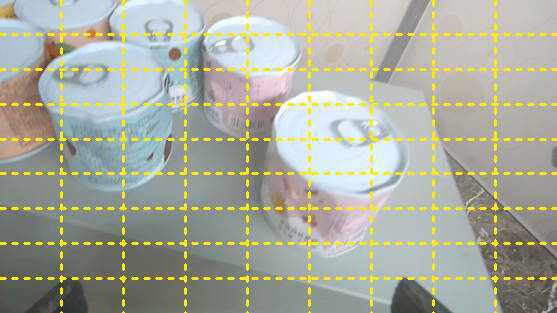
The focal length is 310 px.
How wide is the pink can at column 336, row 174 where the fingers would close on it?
2.6 inches
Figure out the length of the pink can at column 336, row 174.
3.8 inches
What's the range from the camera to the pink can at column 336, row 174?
6.2 inches
